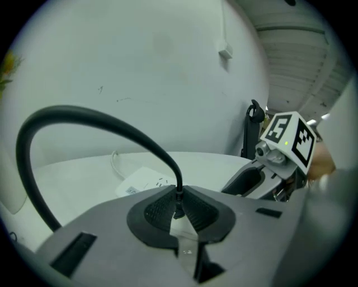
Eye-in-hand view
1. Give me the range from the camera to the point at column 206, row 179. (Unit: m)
About 0.248 m
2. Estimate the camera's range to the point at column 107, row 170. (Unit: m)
About 0.192 m
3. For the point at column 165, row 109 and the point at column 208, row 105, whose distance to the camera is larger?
The point at column 208, row 105
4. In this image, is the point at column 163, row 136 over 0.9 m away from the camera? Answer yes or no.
No
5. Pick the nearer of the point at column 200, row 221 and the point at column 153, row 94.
The point at column 200, row 221
